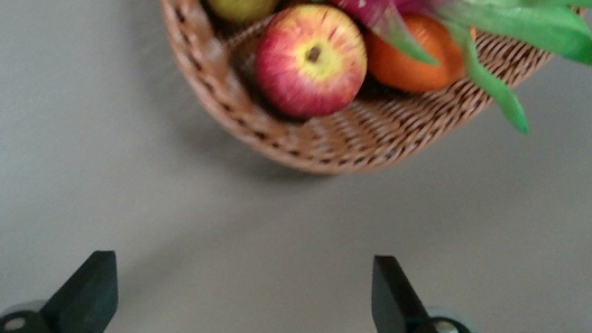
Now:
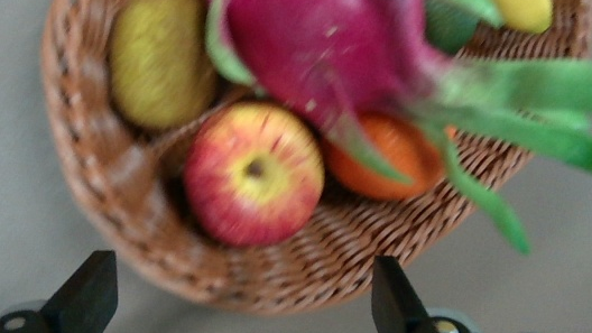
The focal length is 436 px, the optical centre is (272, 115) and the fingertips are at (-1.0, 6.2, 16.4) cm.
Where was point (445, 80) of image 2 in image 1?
out of view
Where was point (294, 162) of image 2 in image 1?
[346, 48]
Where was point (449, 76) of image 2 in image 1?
out of view
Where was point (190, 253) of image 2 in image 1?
[259, 119]
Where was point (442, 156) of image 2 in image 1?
[464, 52]
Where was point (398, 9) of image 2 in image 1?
out of view
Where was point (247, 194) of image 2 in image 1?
[308, 72]
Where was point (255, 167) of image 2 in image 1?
[314, 52]
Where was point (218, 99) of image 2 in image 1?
[282, 4]
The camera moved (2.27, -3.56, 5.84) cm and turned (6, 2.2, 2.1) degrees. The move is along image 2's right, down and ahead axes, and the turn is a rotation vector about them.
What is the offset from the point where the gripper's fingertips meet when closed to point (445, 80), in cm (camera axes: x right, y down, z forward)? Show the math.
Same point in image 1: out of view, so can't triangulate
Depth: about 19.2 cm
Right of the camera = (x - centre x) * depth / focal length = (445 - 272) * 19.2 / 436 = 7.6 cm
Down from the camera = (y - centre y) * depth / focal length = (80 - 115) * 19.2 / 436 = -1.5 cm
Offset = (right, down, depth) - fingertips = (7.6, -1.5, 19.2) - (-1.0, 6.2, 16.4) = (8.6, -7.7, 2.8) cm
Between the fingers? no
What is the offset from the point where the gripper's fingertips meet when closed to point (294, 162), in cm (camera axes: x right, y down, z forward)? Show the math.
Same point in image 1: (346, 48)
Lens distortion: small
With the camera's turn undone = (346, 48) rotated by (-6, -2.2, -2.1) degrees = (327, 92)
Parallax in y = 92 - 162 = -70 px
Pixels from centre = 92 - 115 = -23 px
Depth = (focal length * move down - pixels from centre * move ahead) / parallax = (436 * (-3.56) - (-23) * 5.84) / (-70) = (-1552.16 - (-134.32)) / (-70) = -1417.84 / (-70) = 20.3 cm
Right of the camera = (x - centre x) * depth / focal length = (294 - 272) * 20.3 / 436 = 1.0 cm
Down from the camera = (y - centre y) * depth / focal length = (162 - 115) * 20.3 / 436 = 2.2 cm
Offset = (right, down, depth) - fingertips = (1.0, 2.2, 20.3) - (-1.0, 6.2, 16.4) = (2.0, -4.0, 3.9) cm
Between the fingers? no
